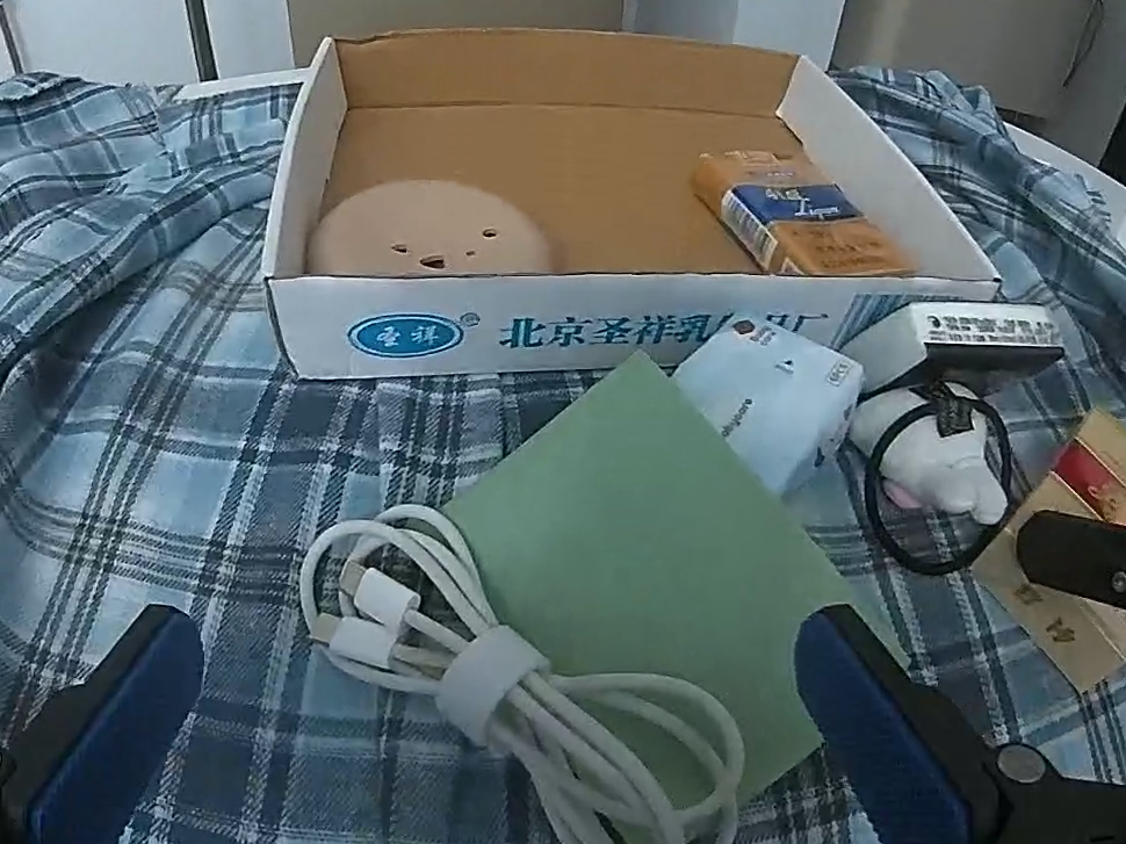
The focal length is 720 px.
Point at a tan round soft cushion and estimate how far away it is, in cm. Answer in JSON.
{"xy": [439, 230], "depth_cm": 23.4}
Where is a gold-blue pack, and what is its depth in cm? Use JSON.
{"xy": [805, 213], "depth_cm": 25.3}
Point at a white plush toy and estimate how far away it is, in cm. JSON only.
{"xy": [938, 456], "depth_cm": 17.2}
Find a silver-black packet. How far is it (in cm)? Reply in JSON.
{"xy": [967, 331], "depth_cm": 17.7}
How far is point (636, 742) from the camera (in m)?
0.128
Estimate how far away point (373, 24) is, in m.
0.962
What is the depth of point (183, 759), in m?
0.136
